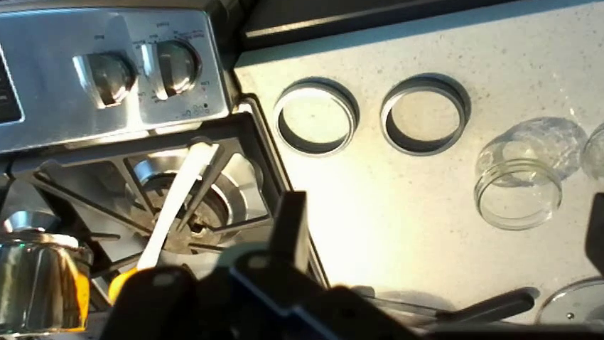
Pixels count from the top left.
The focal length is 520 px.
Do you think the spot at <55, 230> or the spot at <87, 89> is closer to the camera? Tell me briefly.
The spot at <87, 89>, I think.
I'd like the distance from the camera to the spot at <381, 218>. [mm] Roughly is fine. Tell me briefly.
619 mm or so.
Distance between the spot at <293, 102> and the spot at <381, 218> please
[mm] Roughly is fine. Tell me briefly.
Estimated: 182 mm.
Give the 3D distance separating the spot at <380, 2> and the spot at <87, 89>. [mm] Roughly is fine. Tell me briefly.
Around 298 mm.
